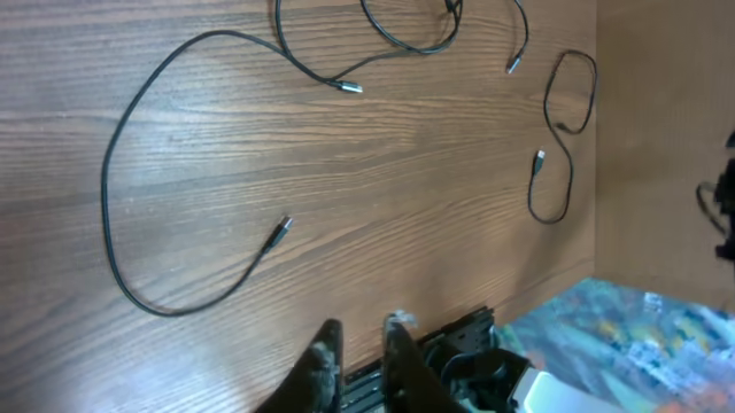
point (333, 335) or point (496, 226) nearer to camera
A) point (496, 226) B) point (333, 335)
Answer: B) point (333, 335)
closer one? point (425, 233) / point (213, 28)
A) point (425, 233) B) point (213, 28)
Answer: B) point (213, 28)
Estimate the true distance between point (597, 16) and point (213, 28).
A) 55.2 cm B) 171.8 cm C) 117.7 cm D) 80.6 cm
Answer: D) 80.6 cm
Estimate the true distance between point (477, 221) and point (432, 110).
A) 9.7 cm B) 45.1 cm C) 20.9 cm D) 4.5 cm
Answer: C) 20.9 cm
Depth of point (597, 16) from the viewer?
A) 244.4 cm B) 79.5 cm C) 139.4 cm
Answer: B) 79.5 cm
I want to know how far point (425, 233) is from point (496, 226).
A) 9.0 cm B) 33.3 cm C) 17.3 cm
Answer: C) 17.3 cm
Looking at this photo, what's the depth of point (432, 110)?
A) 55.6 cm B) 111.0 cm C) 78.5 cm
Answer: A) 55.6 cm
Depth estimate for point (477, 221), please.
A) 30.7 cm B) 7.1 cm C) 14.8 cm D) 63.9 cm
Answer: D) 63.9 cm
